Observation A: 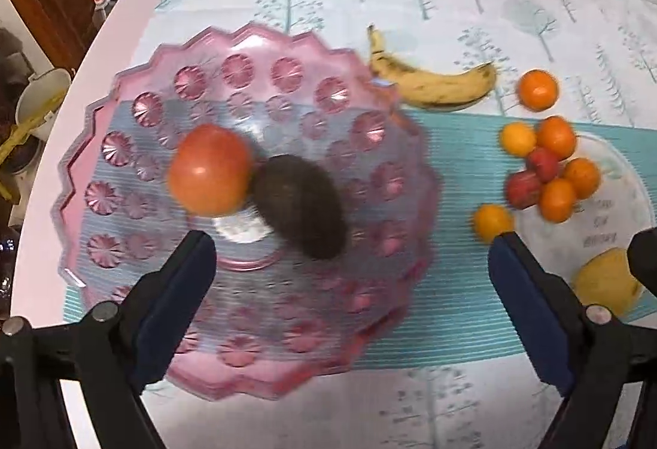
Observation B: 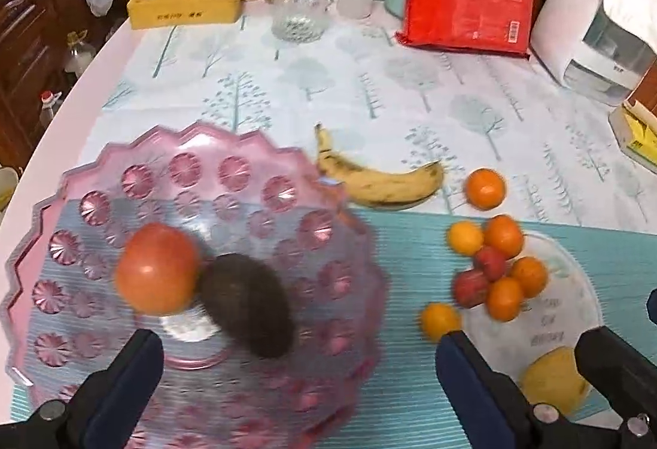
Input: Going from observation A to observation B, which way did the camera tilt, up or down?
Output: up
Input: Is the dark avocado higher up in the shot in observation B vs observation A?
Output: no
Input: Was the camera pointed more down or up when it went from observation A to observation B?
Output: up
